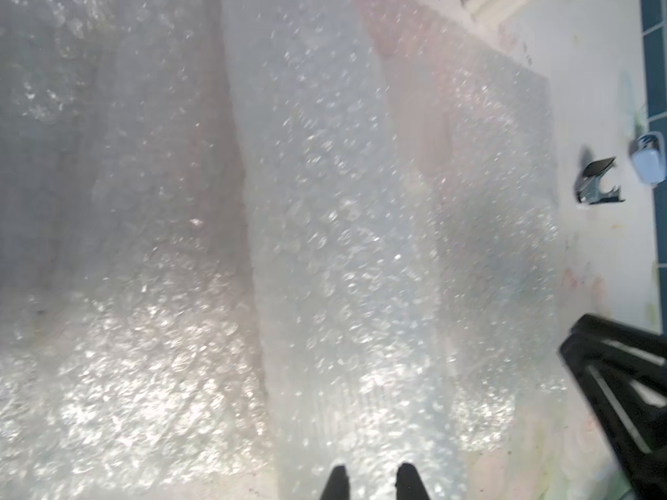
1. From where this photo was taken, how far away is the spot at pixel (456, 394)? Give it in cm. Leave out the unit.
26.2
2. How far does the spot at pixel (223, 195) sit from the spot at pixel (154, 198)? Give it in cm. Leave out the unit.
3.1
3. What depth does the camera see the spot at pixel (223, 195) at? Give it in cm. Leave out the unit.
19.6
